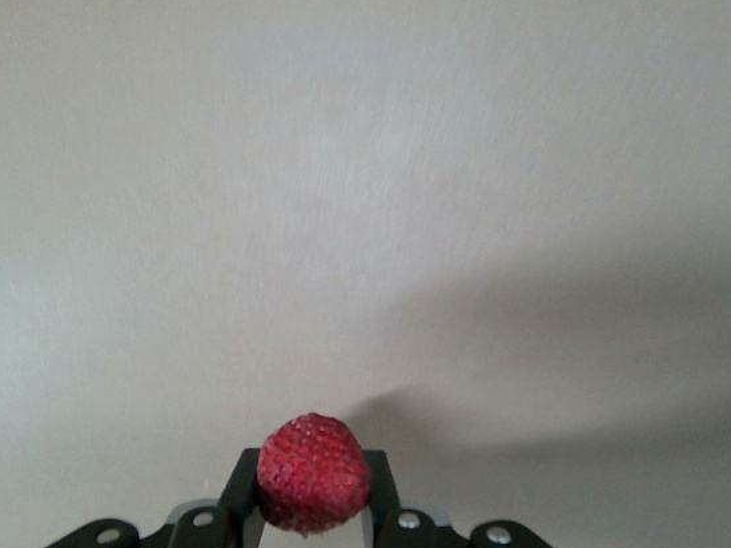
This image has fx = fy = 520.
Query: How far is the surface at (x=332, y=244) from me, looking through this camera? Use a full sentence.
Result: The distance between the lens and the surface at (x=332, y=244) is 7.1 inches.
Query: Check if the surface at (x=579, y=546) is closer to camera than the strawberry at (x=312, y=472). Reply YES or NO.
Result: NO
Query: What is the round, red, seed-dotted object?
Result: A strawberry
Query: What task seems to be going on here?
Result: Picking up a piece of fruit
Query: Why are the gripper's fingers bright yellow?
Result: The gripper's fingers aren't yellow; they are black.
